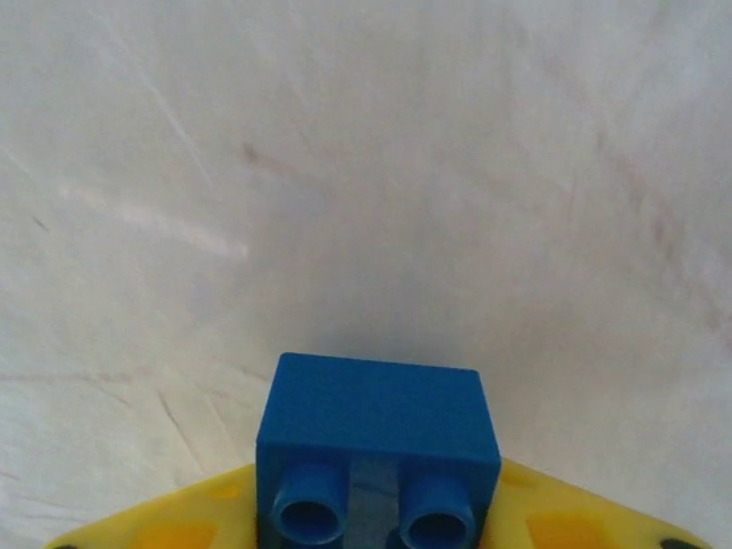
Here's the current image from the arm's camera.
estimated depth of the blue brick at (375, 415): 73 mm.
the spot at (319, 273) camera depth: 86 mm.
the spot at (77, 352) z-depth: 96 mm.
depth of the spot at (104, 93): 78 mm.
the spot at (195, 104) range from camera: 77 mm.
